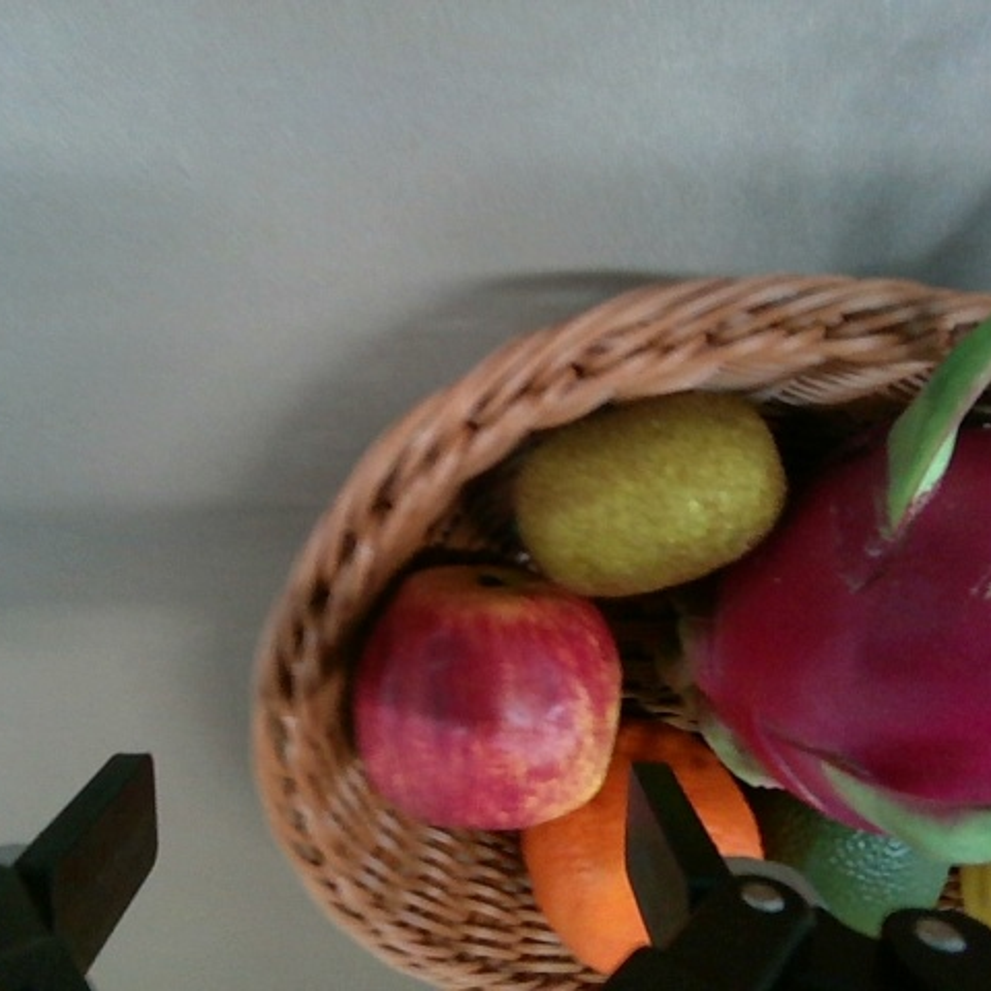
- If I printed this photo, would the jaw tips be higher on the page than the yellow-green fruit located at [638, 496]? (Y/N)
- N
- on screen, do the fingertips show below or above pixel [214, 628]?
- below
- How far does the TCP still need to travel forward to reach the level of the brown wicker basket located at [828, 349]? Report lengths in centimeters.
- 2.0cm
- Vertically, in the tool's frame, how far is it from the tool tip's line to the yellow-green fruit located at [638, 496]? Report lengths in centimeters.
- 6.2cm up
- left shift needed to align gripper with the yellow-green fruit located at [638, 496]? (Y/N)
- N
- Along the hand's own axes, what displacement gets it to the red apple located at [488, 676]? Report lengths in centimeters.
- 2.1cm right, 1.9cm up, 2.8cm forward
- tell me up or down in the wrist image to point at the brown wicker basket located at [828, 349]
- up
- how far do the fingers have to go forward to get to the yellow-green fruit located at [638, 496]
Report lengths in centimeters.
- 2.3cm
